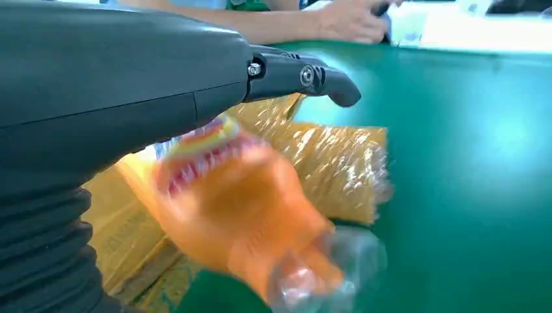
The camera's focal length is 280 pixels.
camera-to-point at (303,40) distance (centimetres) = 51
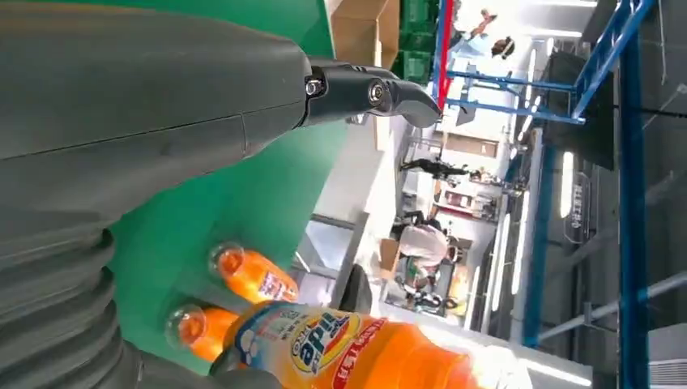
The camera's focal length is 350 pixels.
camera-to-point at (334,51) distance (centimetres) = 87
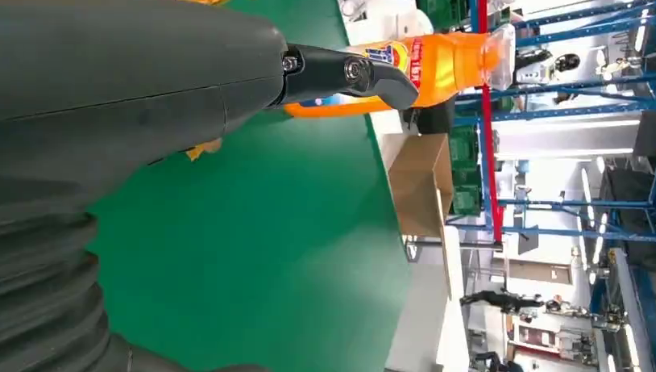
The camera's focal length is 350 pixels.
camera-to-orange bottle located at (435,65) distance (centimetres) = 38
